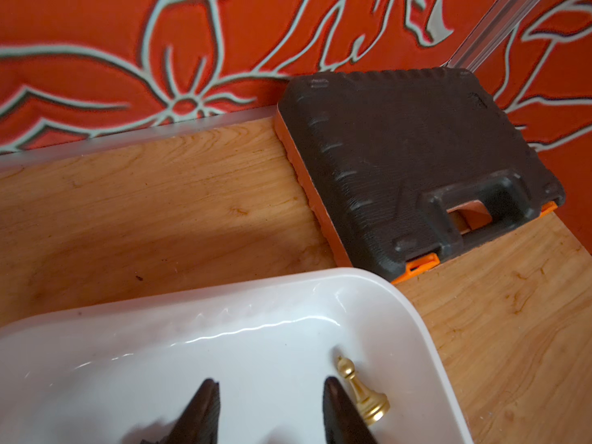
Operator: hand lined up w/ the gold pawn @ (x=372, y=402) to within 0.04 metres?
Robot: No.
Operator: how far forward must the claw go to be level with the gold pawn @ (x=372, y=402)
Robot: Around 5.3 centimetres to go.
